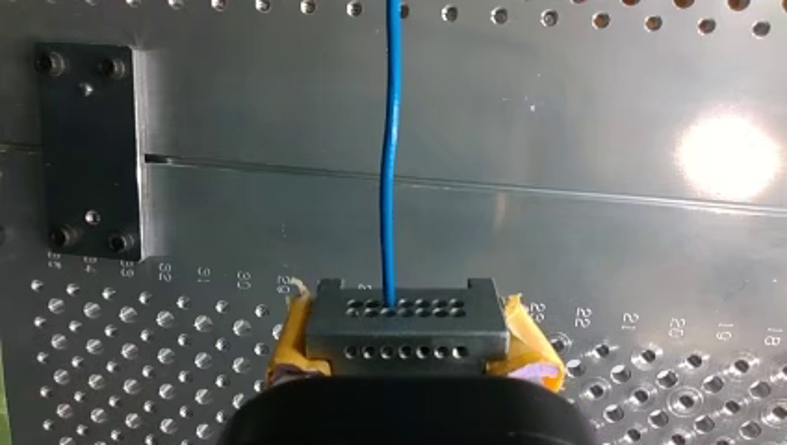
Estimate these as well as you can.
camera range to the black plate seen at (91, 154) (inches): 10.4
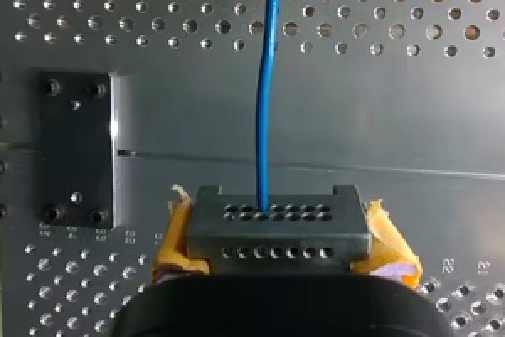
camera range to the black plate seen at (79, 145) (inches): 12.7
